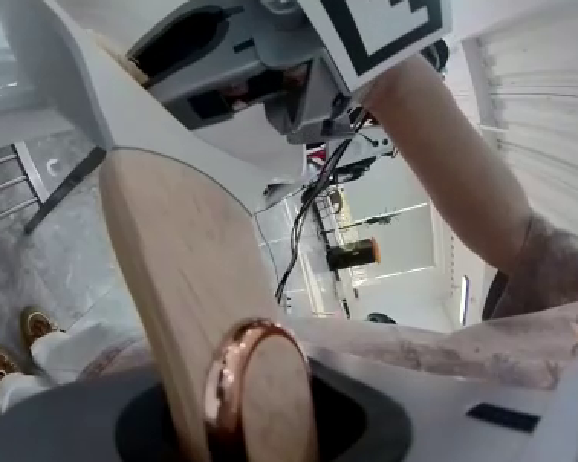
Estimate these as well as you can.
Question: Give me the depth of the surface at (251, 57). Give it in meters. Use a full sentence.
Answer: The range from the camera to the surface at (251, 57) is 0.088 meters.

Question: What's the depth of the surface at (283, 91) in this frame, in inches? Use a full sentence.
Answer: In this image, the depth of the surface at (283, 91) is roughly 4.6 inches.

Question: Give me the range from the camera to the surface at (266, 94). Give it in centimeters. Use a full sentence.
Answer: The camera sees the surface at (266, 94) at a depth of 11.6 centimeters.

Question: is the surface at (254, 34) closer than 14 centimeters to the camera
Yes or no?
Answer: yes

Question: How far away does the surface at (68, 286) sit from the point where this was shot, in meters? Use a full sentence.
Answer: Measured from the camera, the surface at (68, 286) is 0.622 meters away.

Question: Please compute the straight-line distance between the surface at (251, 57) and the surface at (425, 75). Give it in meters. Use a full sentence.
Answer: A straight line from the surface at (251, 57) to the surface at (425, 75) would be 0.134 meters long.

